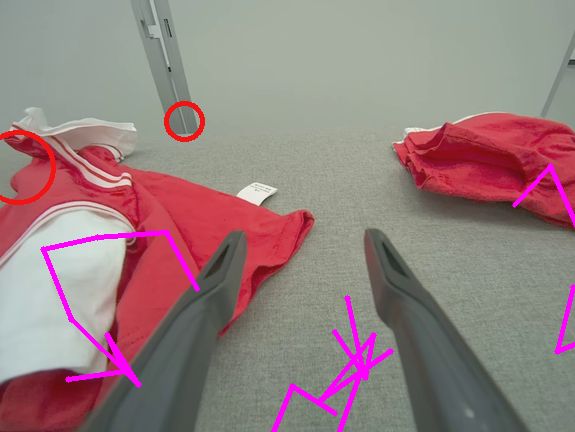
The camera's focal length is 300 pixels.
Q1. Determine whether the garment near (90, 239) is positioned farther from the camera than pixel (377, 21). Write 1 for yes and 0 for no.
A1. 0

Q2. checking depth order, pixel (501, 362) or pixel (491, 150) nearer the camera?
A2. Pixel (501, 362)

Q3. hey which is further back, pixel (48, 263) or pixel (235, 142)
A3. Pixel (235, 142)

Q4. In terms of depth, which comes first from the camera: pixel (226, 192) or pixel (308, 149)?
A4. Pixel (226, 192)

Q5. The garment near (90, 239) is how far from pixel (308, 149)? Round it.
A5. 26 centimetres

